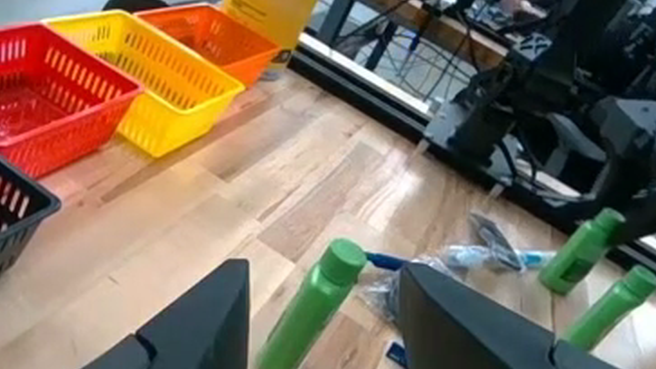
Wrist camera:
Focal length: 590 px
For this image, determine the depth of the spot at pixel (279, 37). Reply in plain English.

The depth at the spot at pixel (279, 37) is 70.9 cm.

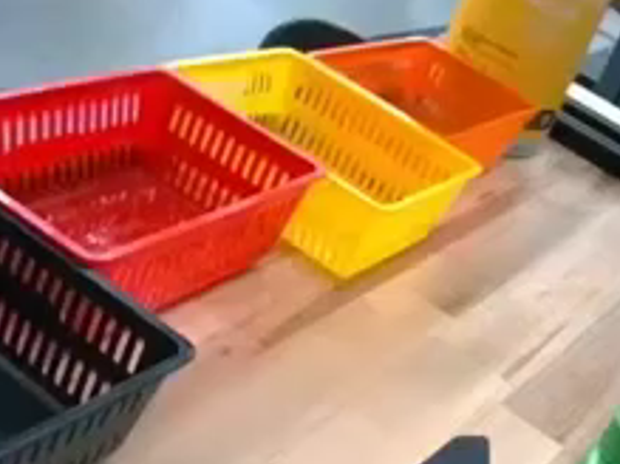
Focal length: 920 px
For this image, determine the depth of the spot at pixel (41, 239). Reply in plain English.

The depth at the spot at pixel (41, 239) is 36.7 cm.

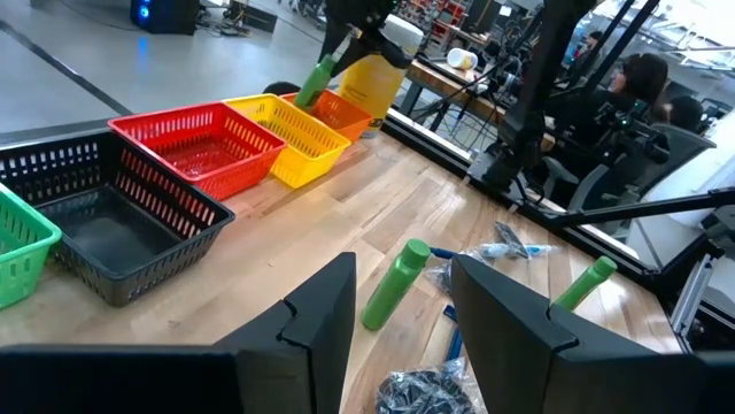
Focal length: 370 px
For this image, determine the depth of the spot at pixel (690, 252). Reply in plain English.

The depth at the spot at pixel (690, 252) is 63.7 cm.

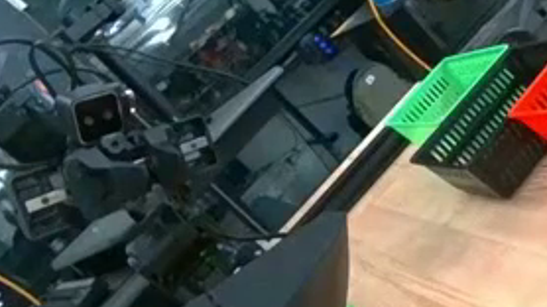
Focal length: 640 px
For this image, determine the depth of the spot at pixel (390, 0). Reply in plain English.

The depth at the spot at pixel (390, 0) is 261.6 cm.

